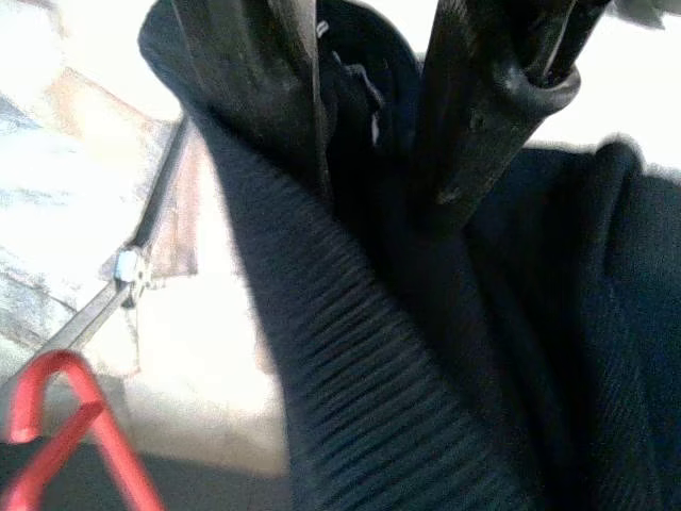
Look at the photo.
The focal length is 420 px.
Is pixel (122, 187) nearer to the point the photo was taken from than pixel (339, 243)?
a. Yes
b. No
b
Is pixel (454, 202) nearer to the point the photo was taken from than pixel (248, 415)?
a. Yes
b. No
a
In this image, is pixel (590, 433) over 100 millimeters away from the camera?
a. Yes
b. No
b
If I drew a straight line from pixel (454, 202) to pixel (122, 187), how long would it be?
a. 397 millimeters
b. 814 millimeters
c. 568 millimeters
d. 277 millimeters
b
